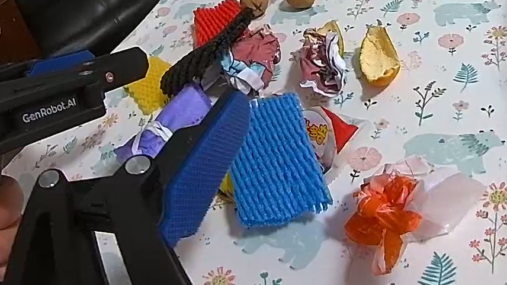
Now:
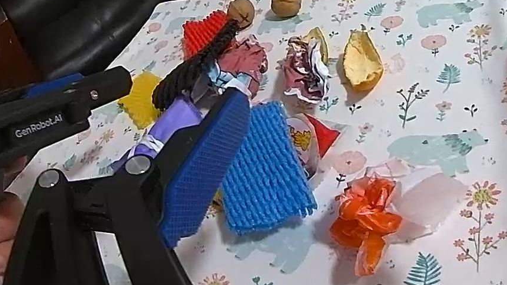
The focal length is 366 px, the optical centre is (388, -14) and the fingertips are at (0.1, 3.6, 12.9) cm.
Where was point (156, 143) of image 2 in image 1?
[162, 129]
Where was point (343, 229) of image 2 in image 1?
[359, 226]
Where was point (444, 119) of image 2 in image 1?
[461, 119]
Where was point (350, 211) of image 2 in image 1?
[369, 208]
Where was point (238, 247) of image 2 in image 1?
[246, 241]
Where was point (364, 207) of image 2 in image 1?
[384, 205]
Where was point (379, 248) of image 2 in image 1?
[397, 247]
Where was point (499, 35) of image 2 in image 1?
out of view
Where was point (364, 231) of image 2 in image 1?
[381, 230]
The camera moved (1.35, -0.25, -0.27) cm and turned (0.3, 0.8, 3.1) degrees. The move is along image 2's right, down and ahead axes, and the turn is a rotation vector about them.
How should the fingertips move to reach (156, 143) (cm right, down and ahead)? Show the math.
In image 1: (162, 129)
Lens distortion: too large to triangulate
Depth by eye ≈ 22.6 cm
Right of the camera ≈ -18.4 cm
Down from the camera ≈ 12.3 cm
Offset = (right, down, depth) - fingertips = (-18.4, 12.3, 22.6) - (0.1, 3.6, 12.9) = (-18.5, 8.7, 9.7) cm
Between the fingers? no
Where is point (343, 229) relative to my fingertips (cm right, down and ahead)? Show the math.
In image 1: (359, 226)
Lens distortion: too large to triangulate
Depth by eye ≈ 16.6 cm
Right of the camera ≈ -2.5 cm
Down from the camera ≈ 13.1 cm
Offset = (right, down, depth) - fingertips = (-2.5, 13.1, 16.6) - (0.1, 3.6, 12.9) = (-2.6, 9.5, 3.7) cm
Between the fingers? no
